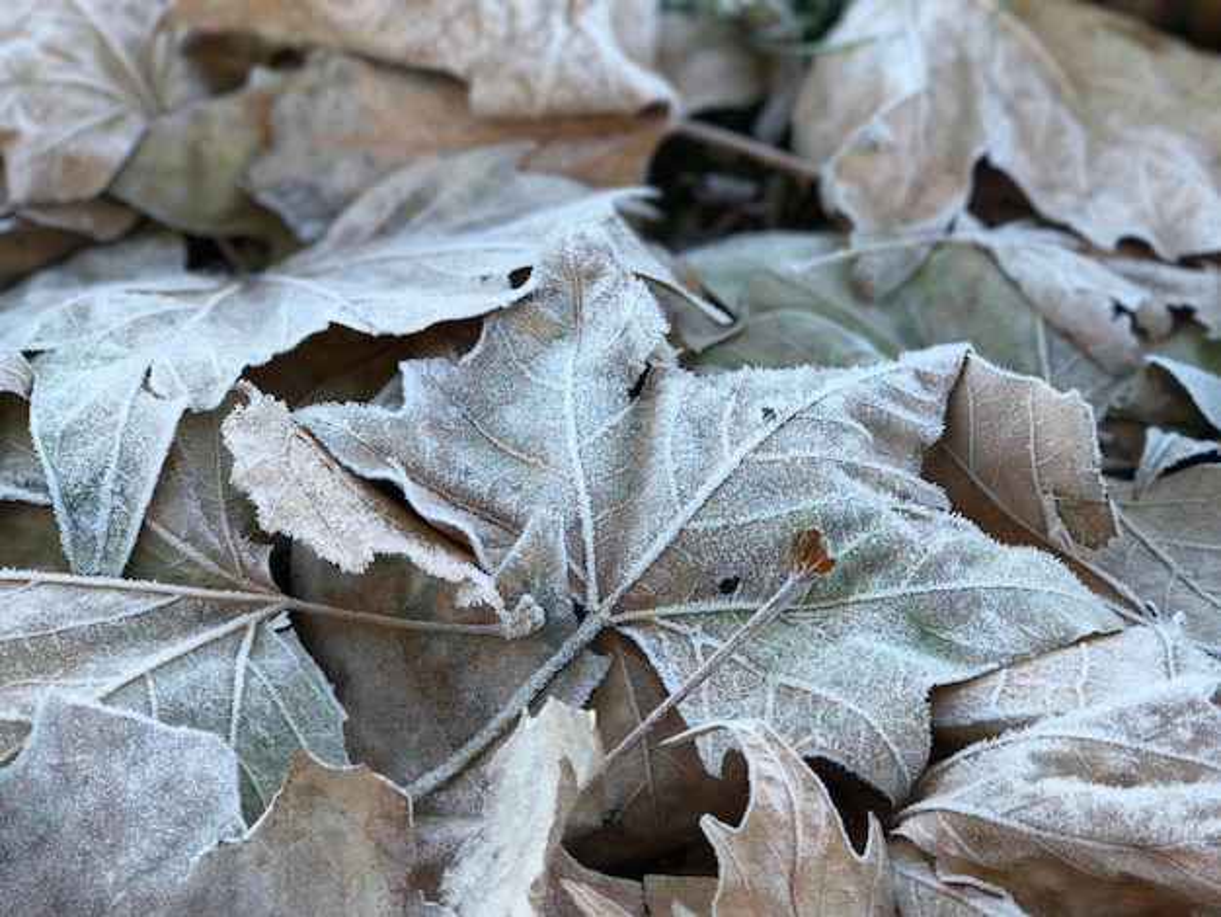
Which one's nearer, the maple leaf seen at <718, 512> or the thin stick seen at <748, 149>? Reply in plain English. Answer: The maple leaf, by the look of it.
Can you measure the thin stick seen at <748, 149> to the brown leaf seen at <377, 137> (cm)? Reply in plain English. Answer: It's about 10.1 centimeters.
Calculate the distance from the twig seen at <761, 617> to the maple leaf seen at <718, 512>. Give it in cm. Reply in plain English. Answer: Somewhere around 2.6 centimeters.
